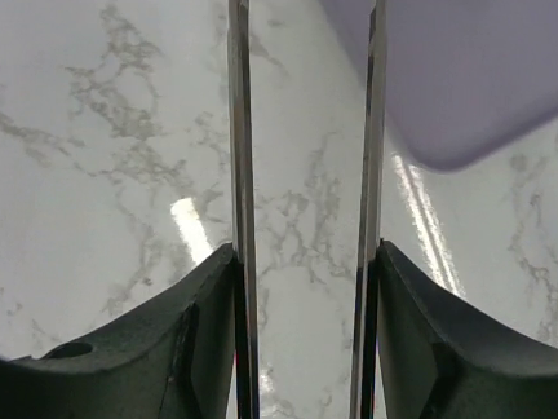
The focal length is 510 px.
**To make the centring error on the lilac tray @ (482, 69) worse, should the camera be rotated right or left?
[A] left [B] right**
[A] left

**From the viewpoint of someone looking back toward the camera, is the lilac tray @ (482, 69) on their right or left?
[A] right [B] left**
[B] left

